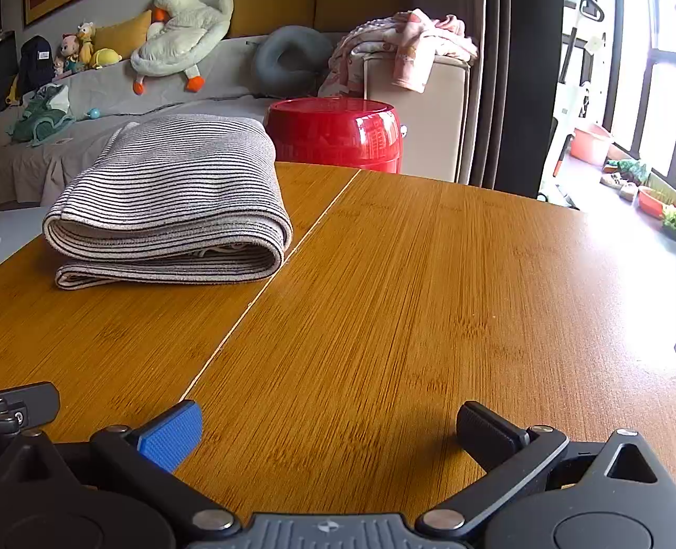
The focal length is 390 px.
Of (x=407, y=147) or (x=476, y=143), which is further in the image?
(x=476, y=143)

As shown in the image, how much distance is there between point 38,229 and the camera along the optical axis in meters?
0.591

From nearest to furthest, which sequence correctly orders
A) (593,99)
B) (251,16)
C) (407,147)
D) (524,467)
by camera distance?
(524,467), (407,147), (251,16), (593,99)

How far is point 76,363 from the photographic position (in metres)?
0.169

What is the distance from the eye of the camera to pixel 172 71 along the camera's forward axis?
1.410m

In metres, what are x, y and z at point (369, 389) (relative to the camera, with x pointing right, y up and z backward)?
(0.014, -0.050, -0.164)

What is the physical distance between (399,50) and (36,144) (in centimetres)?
144.1

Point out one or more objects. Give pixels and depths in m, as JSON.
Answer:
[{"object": "glossy red drum stool", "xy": [334, 133], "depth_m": 0.593}]

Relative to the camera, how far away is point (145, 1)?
1467 mm

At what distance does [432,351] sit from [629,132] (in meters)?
3.790

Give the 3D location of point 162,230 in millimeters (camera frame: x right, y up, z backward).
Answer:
(-107, 29, -222)

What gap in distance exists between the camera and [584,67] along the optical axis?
2853mm

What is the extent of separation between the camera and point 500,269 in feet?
0.820

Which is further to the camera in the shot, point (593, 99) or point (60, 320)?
point (593, 99)

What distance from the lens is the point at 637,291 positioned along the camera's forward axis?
233 mm

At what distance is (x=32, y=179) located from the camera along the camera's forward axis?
3.746ft

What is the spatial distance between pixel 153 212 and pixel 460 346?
0.638 ft

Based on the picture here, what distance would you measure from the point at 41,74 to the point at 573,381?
2646 millimetres
